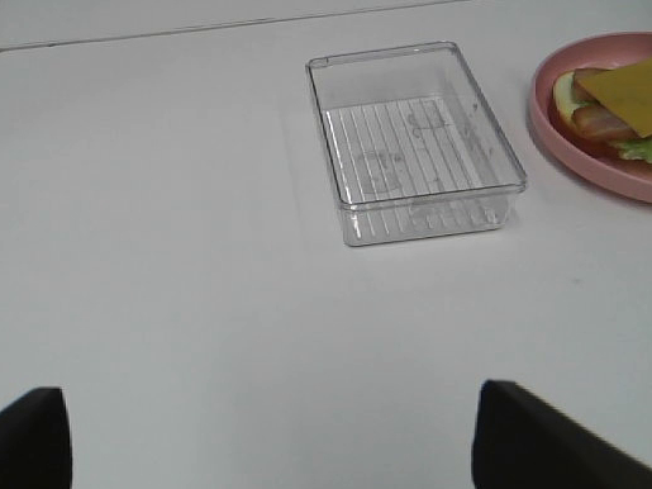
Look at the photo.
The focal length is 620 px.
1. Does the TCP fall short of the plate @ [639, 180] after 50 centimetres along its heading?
No
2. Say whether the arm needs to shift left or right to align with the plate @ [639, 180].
From what I can see, right.
